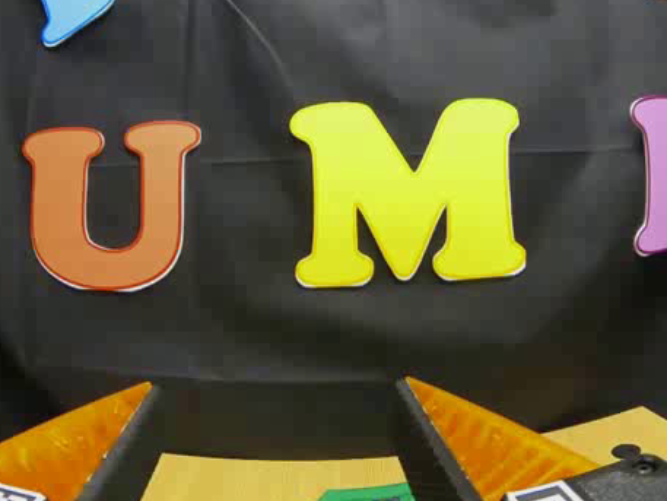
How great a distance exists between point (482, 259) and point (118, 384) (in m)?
0.59

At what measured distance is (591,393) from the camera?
690 millimetres

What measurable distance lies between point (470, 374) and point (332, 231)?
32.6 cm

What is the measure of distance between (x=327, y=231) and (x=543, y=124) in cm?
38.9

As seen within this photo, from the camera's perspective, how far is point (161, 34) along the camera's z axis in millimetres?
644

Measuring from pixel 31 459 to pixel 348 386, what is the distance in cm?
61.0

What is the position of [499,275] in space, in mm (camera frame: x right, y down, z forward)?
(246, 46, 662)

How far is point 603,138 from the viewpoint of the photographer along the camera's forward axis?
25.76 inches

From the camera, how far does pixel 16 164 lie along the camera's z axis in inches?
25.07

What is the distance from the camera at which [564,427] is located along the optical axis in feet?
2.31

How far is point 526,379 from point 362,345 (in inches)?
11.04

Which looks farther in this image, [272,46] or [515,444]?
[272,46]

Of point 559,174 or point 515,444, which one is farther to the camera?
point 559,174

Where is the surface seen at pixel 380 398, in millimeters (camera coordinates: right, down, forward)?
(73, 253, 671)

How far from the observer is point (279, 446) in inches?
26.71

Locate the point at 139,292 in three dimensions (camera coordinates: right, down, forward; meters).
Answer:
(-0.287, 0.078, 0.653)

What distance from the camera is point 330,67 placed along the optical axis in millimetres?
651

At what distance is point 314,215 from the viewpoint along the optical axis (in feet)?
2.15

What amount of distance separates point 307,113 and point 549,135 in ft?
1.25

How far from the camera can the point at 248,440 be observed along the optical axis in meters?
0.68
